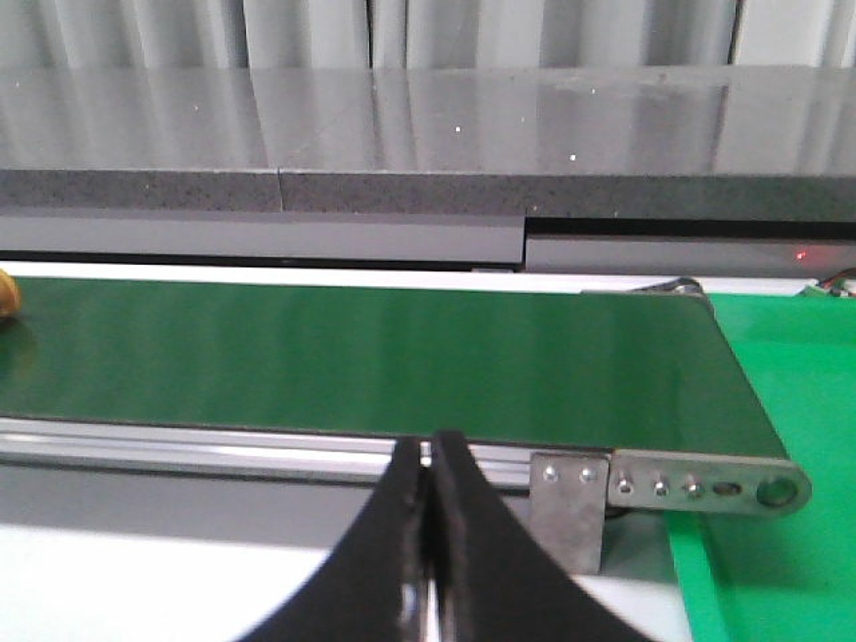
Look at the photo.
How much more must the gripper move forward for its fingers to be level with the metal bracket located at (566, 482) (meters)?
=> 0.148 m.
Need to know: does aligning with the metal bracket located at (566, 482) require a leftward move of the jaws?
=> No.
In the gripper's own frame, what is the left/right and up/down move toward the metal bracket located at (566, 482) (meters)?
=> 0.059 m right, 0.104 m down.
